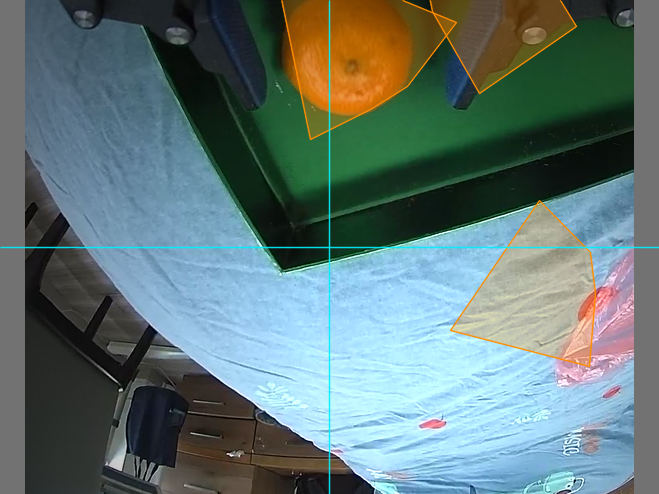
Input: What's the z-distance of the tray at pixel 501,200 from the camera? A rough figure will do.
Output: Estimated at 14 cm.
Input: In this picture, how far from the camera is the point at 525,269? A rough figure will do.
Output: Maybe 20 cm.
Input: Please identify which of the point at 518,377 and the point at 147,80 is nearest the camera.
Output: Should be the point at 147,80.
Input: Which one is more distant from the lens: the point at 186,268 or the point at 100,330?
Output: Looks like the point at 100,330.
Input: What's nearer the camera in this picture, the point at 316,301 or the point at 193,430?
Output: The point at 316,301 is nearer the lens.
